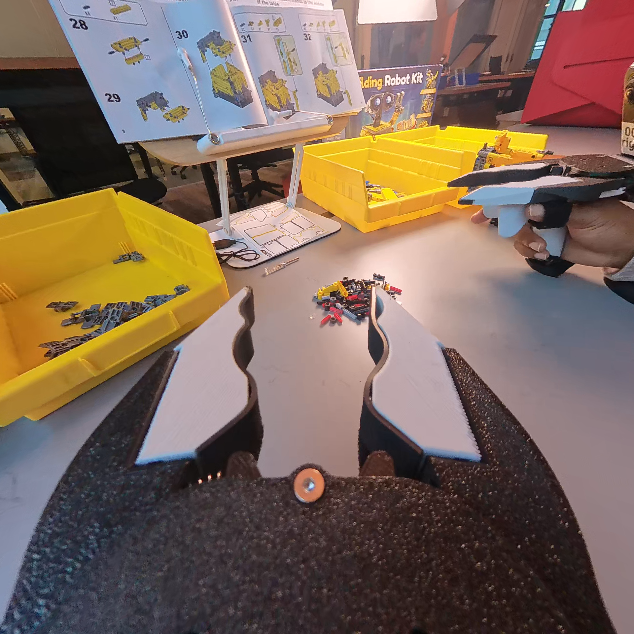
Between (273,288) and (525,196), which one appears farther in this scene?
(273,288)

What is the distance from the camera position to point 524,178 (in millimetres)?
310

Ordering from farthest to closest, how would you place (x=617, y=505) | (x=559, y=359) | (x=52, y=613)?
(x=559, y=359)
(x=617, y=505)
(x=52, y=613)

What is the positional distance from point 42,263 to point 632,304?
29.70 inches

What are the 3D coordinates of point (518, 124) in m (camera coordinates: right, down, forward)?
(0.698, -0.666, 0.919)

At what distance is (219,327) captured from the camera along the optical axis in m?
0.102

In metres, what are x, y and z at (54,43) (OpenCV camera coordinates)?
(-2.282, -2.374, 2.311)

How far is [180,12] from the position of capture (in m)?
0.292

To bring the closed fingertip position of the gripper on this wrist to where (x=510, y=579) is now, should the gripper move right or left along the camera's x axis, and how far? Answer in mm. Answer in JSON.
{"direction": "right", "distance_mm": 30}

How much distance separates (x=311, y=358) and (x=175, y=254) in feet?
0.749

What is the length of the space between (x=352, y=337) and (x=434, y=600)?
250 mm

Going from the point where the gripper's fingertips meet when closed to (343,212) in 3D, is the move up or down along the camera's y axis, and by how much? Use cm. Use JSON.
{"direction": "up", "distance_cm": 18.5}

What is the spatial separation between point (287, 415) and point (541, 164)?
392 millimetres

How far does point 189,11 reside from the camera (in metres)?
0.294

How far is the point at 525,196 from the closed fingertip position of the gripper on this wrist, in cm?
26.2

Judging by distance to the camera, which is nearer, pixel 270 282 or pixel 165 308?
pixel 165 308

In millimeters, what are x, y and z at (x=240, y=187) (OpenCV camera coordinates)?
(-562, -952, 1954)

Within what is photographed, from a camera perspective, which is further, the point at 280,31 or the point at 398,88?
the point at 398,88

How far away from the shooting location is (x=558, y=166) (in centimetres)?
29.5

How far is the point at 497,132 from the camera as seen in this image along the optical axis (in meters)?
0.599

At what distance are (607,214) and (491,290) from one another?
0.122m

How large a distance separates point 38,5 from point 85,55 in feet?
12.030

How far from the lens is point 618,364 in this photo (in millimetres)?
241

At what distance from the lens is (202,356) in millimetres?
89

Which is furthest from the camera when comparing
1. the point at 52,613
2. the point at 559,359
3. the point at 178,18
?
the point at 178,18

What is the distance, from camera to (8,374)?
0.247 m

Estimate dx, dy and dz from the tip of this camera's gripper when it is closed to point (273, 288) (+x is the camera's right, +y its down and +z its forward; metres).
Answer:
(-0.060, -0.024, 0.211)
